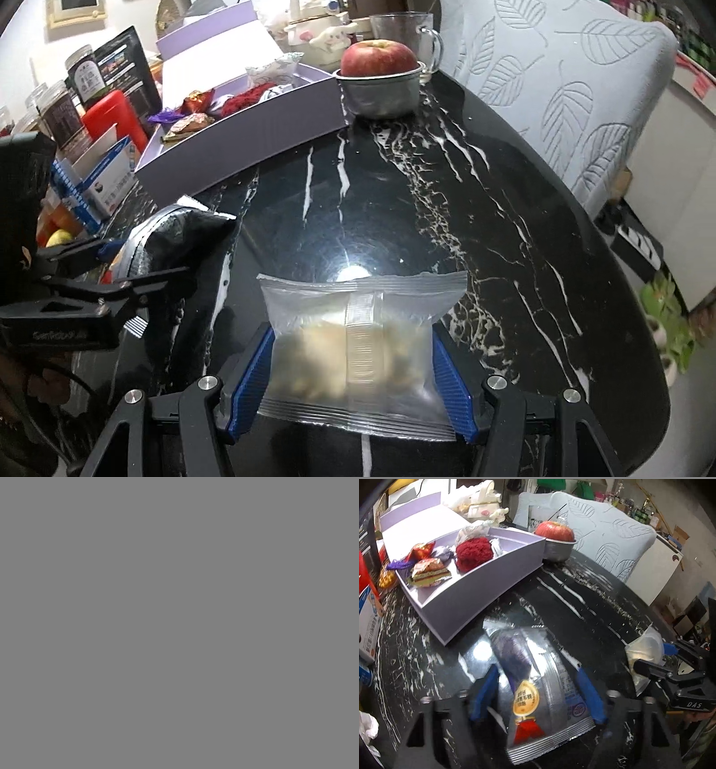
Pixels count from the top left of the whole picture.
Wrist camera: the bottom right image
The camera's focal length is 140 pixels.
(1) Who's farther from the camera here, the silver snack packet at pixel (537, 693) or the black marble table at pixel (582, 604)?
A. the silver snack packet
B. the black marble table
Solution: B
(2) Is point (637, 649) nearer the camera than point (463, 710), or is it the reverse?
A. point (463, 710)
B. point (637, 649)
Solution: A
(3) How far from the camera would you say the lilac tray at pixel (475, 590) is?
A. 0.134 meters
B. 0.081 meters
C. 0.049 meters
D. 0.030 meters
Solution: A
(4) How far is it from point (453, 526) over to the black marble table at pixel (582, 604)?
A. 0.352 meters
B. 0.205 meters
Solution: A
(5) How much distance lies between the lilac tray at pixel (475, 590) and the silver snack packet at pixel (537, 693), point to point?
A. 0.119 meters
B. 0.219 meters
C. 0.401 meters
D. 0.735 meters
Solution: A
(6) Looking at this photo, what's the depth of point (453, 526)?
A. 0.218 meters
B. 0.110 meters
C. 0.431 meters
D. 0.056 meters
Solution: A
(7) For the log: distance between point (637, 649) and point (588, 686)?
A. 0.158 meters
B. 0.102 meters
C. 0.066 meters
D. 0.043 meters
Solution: B
